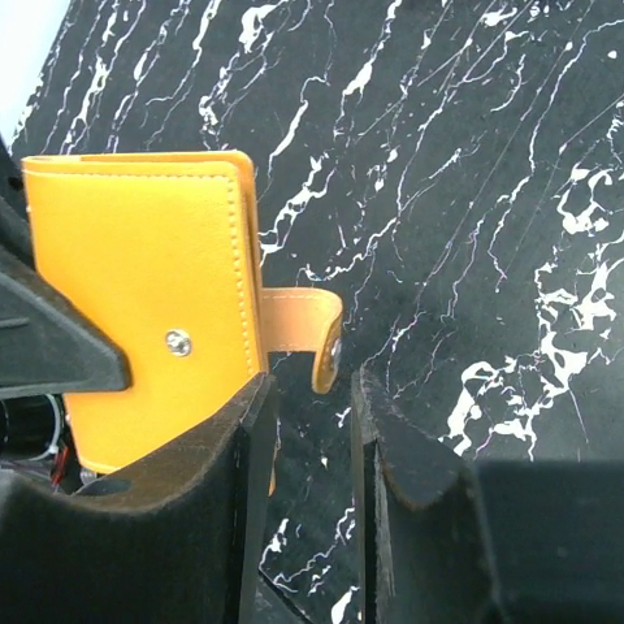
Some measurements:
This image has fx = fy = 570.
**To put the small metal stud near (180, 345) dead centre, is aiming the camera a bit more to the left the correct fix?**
yes

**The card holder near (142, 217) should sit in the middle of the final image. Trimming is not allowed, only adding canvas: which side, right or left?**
left

